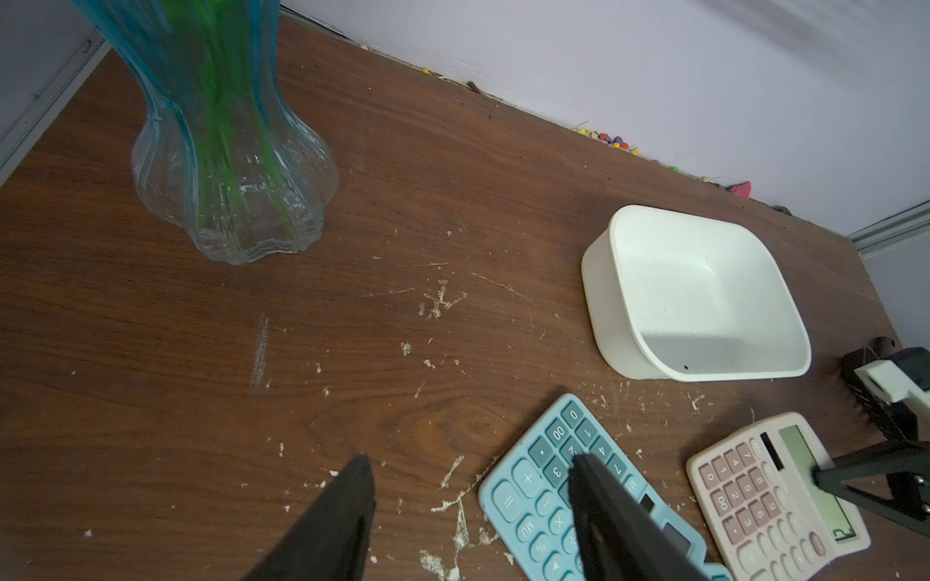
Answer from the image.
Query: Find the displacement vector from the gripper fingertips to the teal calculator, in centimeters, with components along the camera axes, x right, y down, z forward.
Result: 4.1, 8.9, 14.5
